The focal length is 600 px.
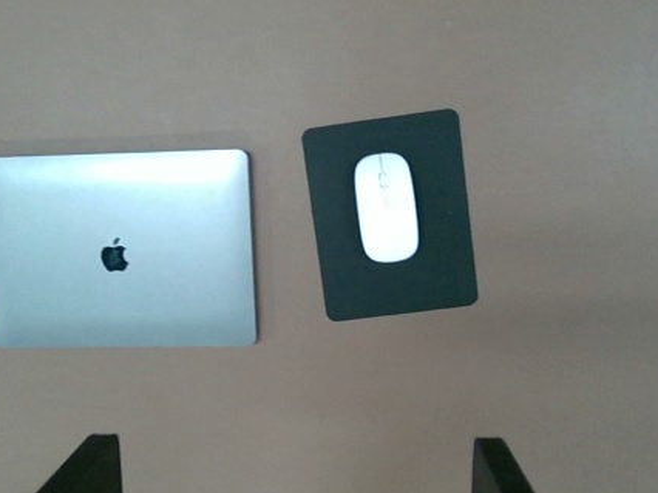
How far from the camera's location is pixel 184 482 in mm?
689

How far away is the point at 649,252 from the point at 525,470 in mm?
273

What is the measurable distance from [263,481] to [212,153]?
0.37m

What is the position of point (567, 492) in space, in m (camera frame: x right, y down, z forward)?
(0.267, 0.275, 0.665)

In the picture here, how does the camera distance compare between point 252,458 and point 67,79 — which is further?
point 252,458

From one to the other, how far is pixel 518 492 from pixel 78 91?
0.64m

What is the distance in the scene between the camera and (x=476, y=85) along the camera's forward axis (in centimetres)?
61.2

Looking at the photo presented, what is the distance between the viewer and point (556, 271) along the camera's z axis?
24.89 inches

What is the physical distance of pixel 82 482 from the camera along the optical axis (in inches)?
5.06

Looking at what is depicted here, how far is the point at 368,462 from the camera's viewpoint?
2.210 feet

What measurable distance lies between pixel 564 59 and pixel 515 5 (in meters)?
0.07

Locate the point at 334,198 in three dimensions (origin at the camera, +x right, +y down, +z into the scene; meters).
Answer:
(0.006, -0.051, 0.635)

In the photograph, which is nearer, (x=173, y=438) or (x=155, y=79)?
(x=155, y=79)

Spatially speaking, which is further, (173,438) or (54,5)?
(173,438)

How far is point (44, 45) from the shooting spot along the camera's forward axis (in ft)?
2.07

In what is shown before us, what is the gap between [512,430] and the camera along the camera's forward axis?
659 millimetres

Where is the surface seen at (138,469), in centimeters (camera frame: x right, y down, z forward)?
(-22.0, 25.6, 69.0)

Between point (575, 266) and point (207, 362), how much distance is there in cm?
41.2

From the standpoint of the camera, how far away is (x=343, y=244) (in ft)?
2.10

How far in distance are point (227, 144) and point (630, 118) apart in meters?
0.42

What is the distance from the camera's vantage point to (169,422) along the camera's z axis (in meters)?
0.68
